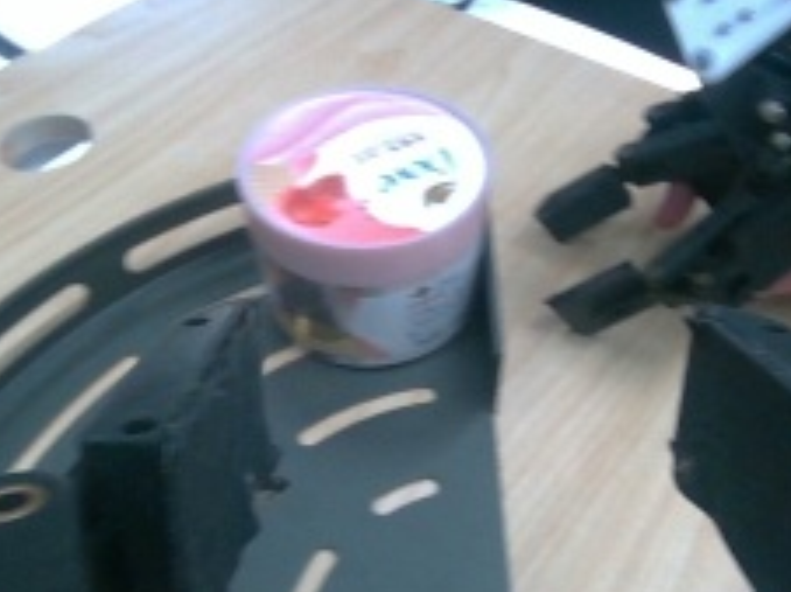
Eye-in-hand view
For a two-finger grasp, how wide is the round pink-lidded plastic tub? 86 mm
